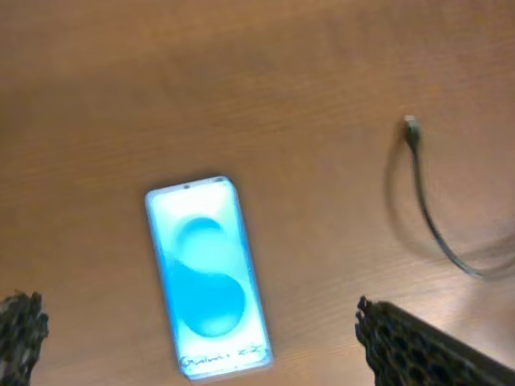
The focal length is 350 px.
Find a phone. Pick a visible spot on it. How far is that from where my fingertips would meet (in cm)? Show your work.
Where the fingertips would meet: pixel (205, 317), depth ≈ 9.5 cm
Phone: pixel (192, 208), depth ≈ 30.8 cm
Ahead = object depth − fingertip depth = 30.8 − 9.5 = 21.3 cm
Right of the fingertips ≈ -1.3 cm
Down from the fingertips ≈ -2.1 cm
Total distance = √(ahead² + right² + down²) = √(21.3² + (-1.3)² + (-2.1)²) = 21.4 cm
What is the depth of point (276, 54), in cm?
32.3
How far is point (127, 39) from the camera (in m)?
0.326
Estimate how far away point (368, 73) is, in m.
0.321
